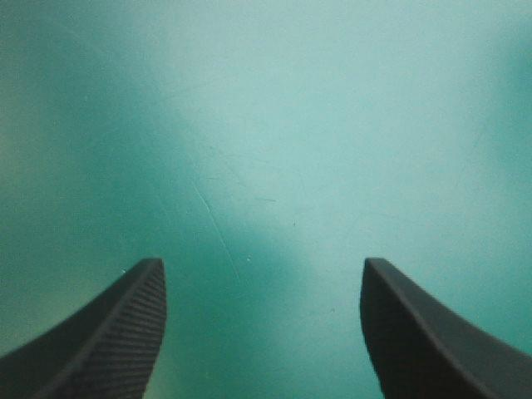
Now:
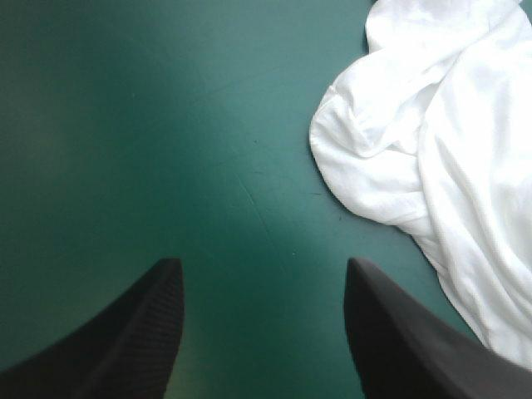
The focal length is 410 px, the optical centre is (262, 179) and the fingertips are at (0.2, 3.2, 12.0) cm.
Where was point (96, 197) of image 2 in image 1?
[43, 204]
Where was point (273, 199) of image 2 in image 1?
[228, 205]
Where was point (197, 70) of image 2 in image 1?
[152, 74]
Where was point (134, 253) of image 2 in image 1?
[84, 262]
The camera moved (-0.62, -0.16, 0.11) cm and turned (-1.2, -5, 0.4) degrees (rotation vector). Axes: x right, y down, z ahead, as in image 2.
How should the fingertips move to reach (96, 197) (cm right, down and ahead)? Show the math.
Same point in image 1: (43, 204)
Lens distortion: small, but the parallax is too slight for a reliable depth
Estimated depth ≈ 30.3 cm
Right of the camera = (x - centre x) · depth / focal length = (96 - 262) · 30.3 / 410 = -12.3 cm
Down from the camera = (y - centre y) · depth / focal length = (197 - 179) · 30.3 / 410 = 1.3 cm
From the fingertips = (right, down, depth) - fingertips = (-12.3, 1.3, 30.3) - (0.2, 3.2, 12.0) = (-12.5, -1.9, 18.3) cm
Is that point where the fingertips would close? no
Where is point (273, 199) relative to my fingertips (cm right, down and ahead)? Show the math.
Same point in image 1: (228, 205)
Lens distortion: small
Corrected for the turn = (228, 205) rotated by (1.2, 5, -0.4) degrees = (264, 196)
Parallax in x = 264 - 273 = -9 px, too small to triangulate
Estimated depth ≈ 29.5 cm
Right of the camera = (x - centre x) · depth / focal length = (273 - 262) · 29.5 / 410 = 0.8 cm
Down from the camera = (y - centre y) · depth / focal length = (199 - 179) · 29.5 / 410 = 1.4 cm
From the fingertips = (right, down, depth) - fingertips = (0.8, 1.4, 29.5) - (0.2, 3.2, 12.0) = (0.6, -1.8, 17.5) cm
Is that point where the fingertips would close? no
